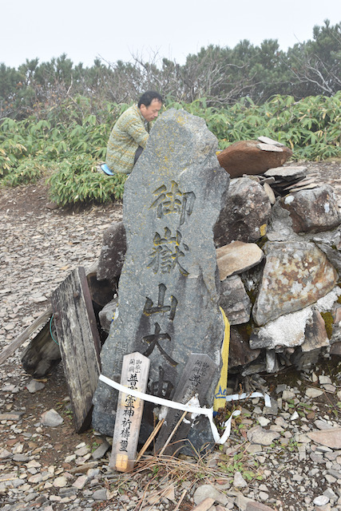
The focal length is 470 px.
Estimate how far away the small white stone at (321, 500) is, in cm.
289.6
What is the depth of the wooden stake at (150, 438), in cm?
320.5
